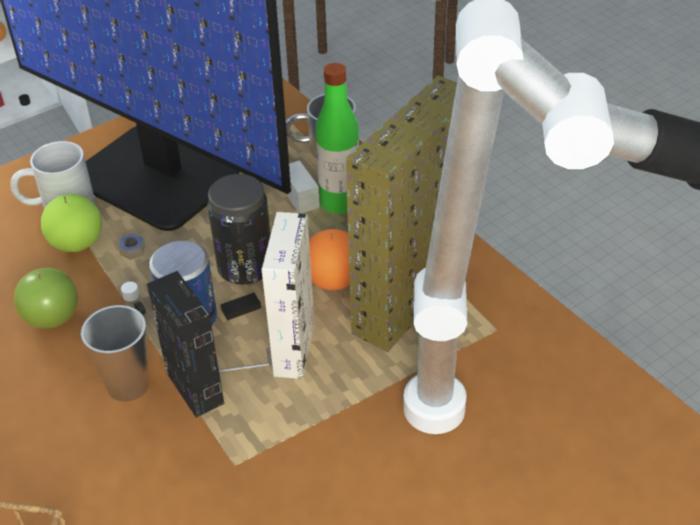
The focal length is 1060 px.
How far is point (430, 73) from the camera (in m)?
3.071
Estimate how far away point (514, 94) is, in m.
0.906
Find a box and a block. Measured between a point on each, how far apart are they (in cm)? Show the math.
Box: pixel (289, 294), depth ≈ 122.0 cm
Block: pixel (303, 189), depth ≈ 152.5 cm
Offset across the image ≈ 14.2 cm
Depth offset = 152.5 - 122.0 = 30.5 cm
Distance = sqrt(offset across the image^2 + depth offset^2) = sqrt(14.2^2 + 30.5^2) = 33.6 cm
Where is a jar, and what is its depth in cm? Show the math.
Location: (239, 227)
Edge pixels: (234, 174), (246, 283)
Apparent size = sqrt((246 - 234)^2 + (283 - 174)^2) = 110 px
True size ≈ 15.1 cm
Depth = focal length * true size / apparent size = 1060 * 15.1 / 110 = 145.5 cm
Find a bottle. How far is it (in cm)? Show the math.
Location: (335, 140)
Edge pixels: (316, 138), (358, 138)
Apparent size = 358 - 316 = 42 px
True size ≈ 5.8 cm
Depth = focal length * true size / apparent size = 1060 * 5.8 / 42 = 146.4 cm
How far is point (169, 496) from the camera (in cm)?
121.0
